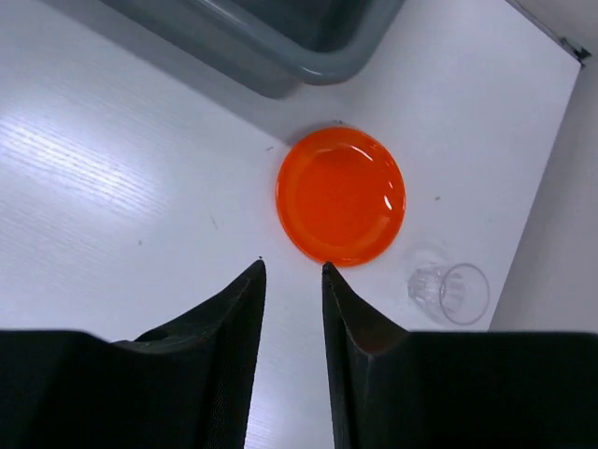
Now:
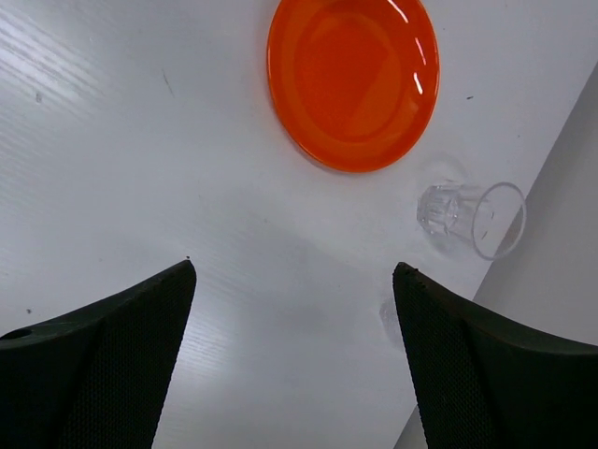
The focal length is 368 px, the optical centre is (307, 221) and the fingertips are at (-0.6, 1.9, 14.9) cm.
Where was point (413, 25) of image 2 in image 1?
[378, 163]
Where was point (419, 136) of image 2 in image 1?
[393, 238]
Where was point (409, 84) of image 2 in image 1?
[381, 204]
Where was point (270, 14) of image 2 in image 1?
[276, 173]
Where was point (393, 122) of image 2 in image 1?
[372, 230]
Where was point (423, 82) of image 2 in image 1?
[392, 201]
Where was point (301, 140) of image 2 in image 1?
[303, 250]
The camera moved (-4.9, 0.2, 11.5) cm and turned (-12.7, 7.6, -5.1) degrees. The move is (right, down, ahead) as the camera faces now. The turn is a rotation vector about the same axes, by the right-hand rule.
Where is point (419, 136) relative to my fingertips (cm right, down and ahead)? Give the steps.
In image 1: (393, 238)
Lens distortion: small
Without the rotation = (393, 238) rotated by (12.7, -7.6, 5.1) degrees = (345, 162)
Shift in x = 345 - 419 = -74 px
Pixels from centre = 345 - 307 = 38 px
Depth = (focal length * move right - pixels from centre * move ahead) / shift = (368 * (-4.9) - 38 * 11.5) / (-74) = (-1803.2 - 437) / (-74) = -2240.2 / (-74) = 30.3 cm
Right of the camera = (x - centre x) * depth / focal length = (419 - 307) * 30.3 / 368 = 9.2 cm
Down from the camera = (y - centre y) * depth / focal length = (136 - 221) * 30.3 / 368 = -7.0 cm
From the fingertips = (right, down, depth) - fingertips = (9.2, -7.0, 30.3) - (-0.6, 1.9, 14.9) = (9.8, -8.9, 15.4) cm
If I closed now, would that point be between the fingertips? no
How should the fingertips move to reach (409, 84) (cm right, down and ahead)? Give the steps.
In image 1: (381, 204)
Lens distortion: small
Without the rotation = (381, 204) rotated by (12.7, -7.6, 5.1) degrees = (338, 126)
Shift in x = 338 - 409 = -71 px
Pixels from centre = 338 - 307 = 31 px
Depth = (focal length * move right - pixels from centre * move ahead) / shift = (368 * (-4.9) - 31 * 11.5) / (-71) = (-1803.2 - 356.5) / (-71) = -2159.7 / (-71) = 30.4 cm
Right of the camera = (x - centre x) * depth / focal length = (409 - 307) * 30.4 / 368 = 8.4 cm
Down from the camera = (y - centre y) * depth / focal length = (84 - 221) * 30.4 / 368 = -11.3 cm
From the fingertips = (right, down, depth) - fingertips = (8.4, -11.3, 30.4) - (-0.6, 1.9, 14.9) = (9.0, -13.2, 15.5) cm
If I closed now, would that point be between the fingertips? no
